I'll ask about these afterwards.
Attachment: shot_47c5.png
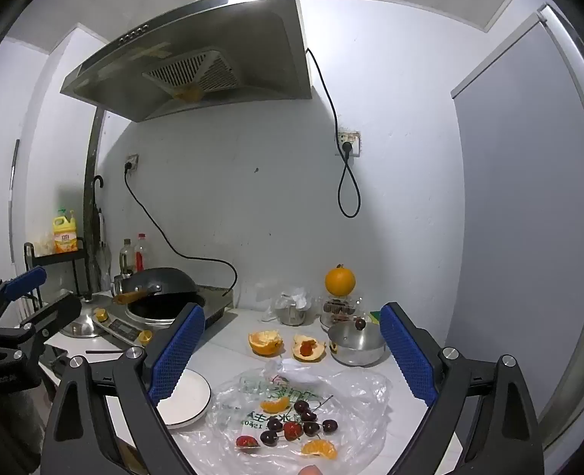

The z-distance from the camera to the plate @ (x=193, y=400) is 352 millimetres.
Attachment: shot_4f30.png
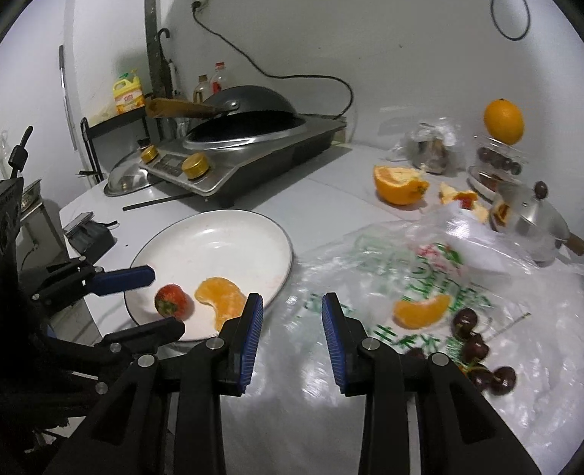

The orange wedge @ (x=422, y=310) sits 173 millimetres from the camera.
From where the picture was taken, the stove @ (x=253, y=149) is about 345 millimetres away.
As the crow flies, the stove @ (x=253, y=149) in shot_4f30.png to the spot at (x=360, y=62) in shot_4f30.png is 418 millimetres.
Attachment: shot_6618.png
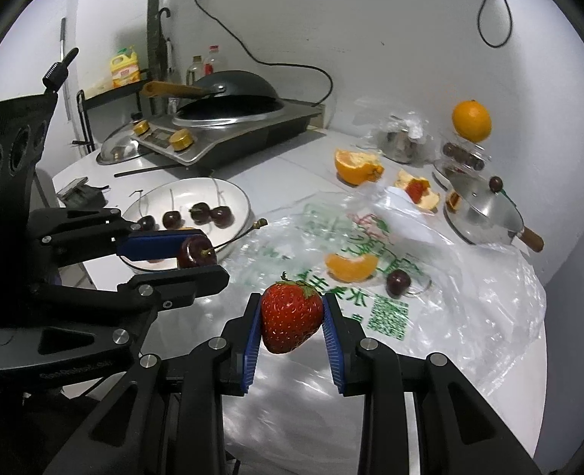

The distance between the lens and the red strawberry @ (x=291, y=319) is 100 millimetres.
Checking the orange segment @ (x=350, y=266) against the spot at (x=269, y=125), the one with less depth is the orange segment @ (x=350, y=266).
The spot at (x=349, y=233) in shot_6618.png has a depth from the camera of 287 millimetres.
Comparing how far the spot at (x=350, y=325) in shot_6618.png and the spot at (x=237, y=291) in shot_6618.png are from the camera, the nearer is the spot at (x=350, y=325) in shot_6618.png.
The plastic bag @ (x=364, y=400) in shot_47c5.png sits 323 millimetres from the camera.
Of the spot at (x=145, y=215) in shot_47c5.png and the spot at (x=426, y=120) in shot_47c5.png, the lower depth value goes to the spot at (x=426, y=120) in shot_47c5.png.
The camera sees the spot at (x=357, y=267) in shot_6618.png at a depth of 239 millimetres.
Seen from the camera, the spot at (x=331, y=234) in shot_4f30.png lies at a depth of 298 millimetres.
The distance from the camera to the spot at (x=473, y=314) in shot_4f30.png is 157 millimetres.
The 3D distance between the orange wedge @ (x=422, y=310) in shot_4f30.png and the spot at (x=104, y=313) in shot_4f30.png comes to 342 millimetres.
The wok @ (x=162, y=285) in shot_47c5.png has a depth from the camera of 652 millimetres.
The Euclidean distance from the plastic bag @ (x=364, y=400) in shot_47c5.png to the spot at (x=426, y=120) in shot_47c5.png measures 945 millimetres.
